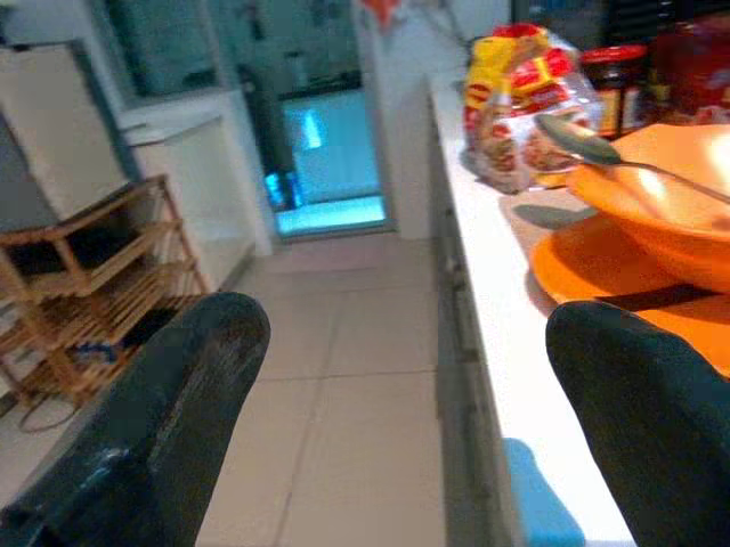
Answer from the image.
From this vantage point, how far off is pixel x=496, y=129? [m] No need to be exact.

0.43

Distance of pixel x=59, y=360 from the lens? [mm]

1307

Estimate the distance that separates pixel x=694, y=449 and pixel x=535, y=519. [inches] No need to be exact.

4

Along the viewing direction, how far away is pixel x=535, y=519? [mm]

156

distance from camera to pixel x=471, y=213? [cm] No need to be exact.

40

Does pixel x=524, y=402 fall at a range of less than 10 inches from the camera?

Yes.

